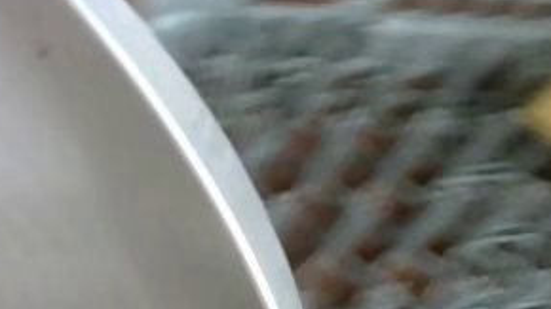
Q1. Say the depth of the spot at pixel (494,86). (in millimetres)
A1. Looks like 497 mm.

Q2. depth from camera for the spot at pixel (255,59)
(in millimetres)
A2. It's 452 mm away.

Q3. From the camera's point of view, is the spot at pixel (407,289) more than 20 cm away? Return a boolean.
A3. true

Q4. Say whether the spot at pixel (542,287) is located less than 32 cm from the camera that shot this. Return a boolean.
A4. false

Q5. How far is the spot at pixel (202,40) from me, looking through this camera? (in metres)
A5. 0.422 m, roughly.

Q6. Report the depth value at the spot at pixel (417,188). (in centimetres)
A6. Around 44.6 cm.

